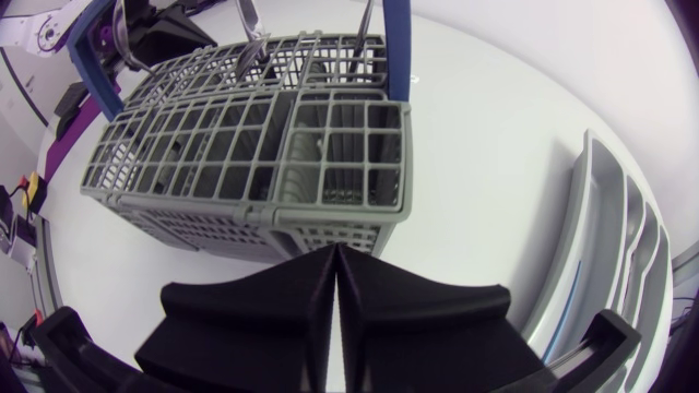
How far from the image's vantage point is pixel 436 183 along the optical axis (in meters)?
0.231

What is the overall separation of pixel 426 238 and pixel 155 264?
269 millimetres

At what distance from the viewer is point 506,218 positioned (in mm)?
206

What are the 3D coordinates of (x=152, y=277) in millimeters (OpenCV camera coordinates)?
(-193, 97, 189)

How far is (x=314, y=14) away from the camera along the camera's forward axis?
1.528 ft

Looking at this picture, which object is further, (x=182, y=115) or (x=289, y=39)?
(x=289, y=39)

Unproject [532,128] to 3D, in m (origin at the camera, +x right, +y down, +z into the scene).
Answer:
(0.274, -0.079, 0.268)

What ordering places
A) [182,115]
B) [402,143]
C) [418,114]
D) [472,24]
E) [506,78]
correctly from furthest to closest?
[472,24] → [506,78] → [418,114] → [182,115] → [402,143]

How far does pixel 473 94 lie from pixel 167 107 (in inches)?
14.14

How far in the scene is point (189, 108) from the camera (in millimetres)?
133

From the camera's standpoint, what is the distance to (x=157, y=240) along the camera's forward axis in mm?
210

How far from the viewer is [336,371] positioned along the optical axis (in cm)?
15.0

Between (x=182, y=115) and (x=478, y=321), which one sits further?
(x=182, y=115)

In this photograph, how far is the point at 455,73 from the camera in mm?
327

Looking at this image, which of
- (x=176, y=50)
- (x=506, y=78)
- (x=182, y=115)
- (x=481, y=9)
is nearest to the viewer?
(x=182, y=115)

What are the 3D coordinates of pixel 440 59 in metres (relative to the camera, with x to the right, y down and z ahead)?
(0.167, -0.205, 0.348)

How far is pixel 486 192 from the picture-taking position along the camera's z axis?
222 mm

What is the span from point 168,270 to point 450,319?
0.254m

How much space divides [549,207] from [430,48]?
0.319 m

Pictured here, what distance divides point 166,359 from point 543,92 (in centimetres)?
53.0

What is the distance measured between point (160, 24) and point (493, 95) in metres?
0.443

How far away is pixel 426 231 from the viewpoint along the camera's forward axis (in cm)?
20.7

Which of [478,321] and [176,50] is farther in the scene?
[176,50]
